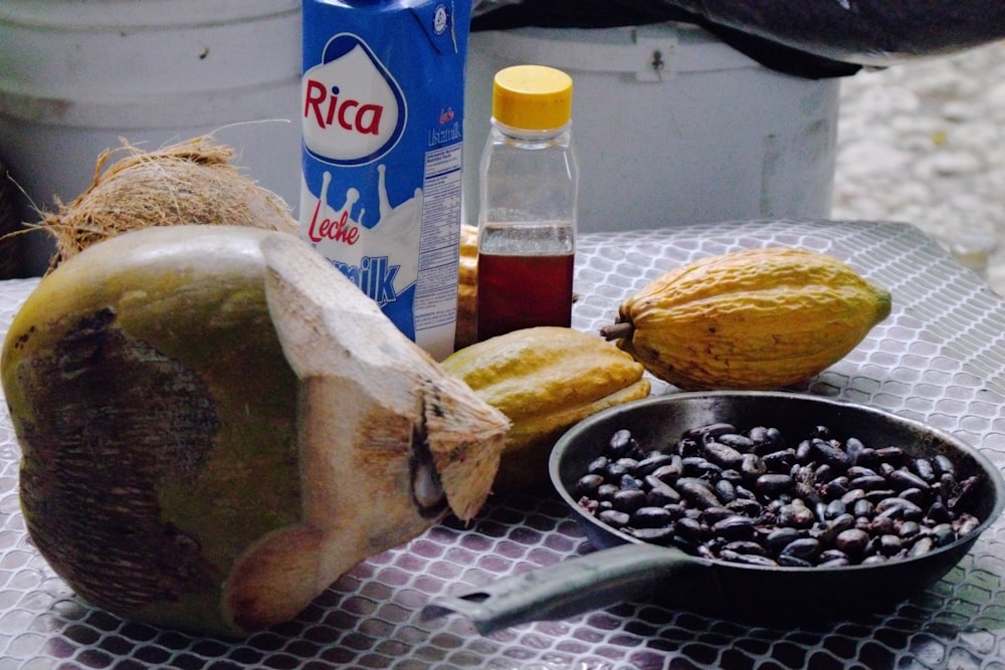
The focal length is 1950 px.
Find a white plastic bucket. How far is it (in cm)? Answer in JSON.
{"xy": [669, 126], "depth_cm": 152.2}
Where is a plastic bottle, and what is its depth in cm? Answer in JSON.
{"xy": [528, 204], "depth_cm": 111.1}
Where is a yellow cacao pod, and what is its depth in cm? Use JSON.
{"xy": [748, 318], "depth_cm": 110.8}
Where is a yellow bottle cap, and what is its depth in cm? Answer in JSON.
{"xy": [532, 97], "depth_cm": 105.3}
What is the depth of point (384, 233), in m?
1.06
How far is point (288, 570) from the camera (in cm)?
91.2
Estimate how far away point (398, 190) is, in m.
1.05
